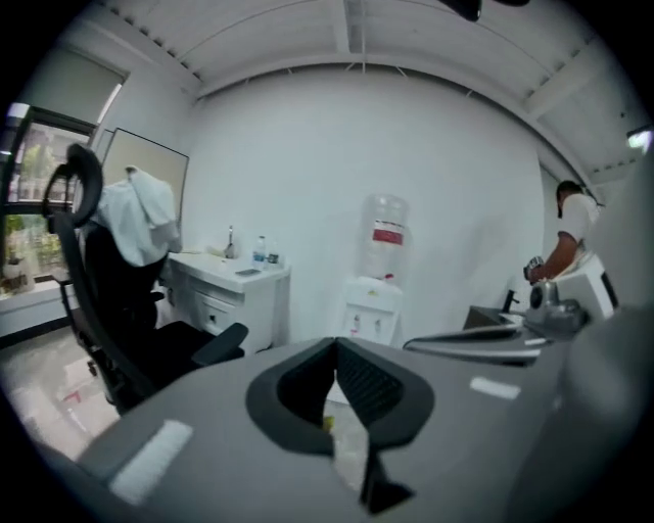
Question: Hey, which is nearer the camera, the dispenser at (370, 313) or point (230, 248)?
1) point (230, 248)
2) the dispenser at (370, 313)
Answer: 2) the dispenser at (370, 313)

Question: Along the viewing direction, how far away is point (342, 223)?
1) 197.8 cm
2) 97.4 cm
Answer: 2) 97.4 cm

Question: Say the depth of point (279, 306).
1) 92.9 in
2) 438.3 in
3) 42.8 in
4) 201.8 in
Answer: 3) 42.8 in

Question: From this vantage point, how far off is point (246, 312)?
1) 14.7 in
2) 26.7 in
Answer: 2) 26.7 in

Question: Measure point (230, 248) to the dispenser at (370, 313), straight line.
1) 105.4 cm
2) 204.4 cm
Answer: 1) 105.4 cm

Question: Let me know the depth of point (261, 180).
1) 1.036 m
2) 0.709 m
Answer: 1) 1.036 m

